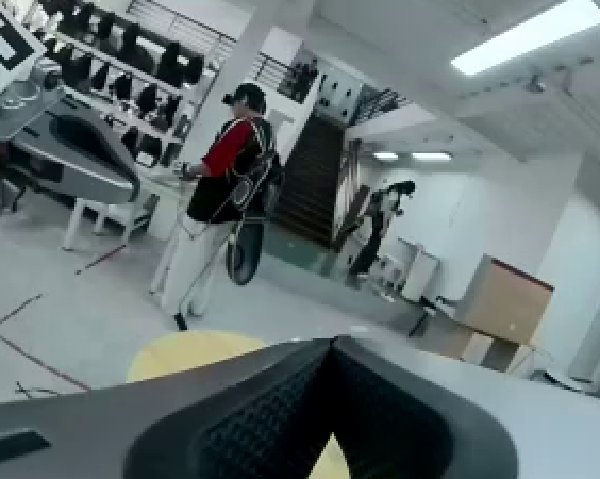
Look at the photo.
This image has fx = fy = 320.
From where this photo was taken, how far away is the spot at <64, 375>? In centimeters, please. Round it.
132 cm

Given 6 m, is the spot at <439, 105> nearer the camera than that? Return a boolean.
true

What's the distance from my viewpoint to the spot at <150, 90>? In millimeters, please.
2537 mm

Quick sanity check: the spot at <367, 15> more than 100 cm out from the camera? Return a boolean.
true

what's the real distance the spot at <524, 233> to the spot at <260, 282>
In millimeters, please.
3159 mm

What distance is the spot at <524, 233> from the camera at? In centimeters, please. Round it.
330 cm

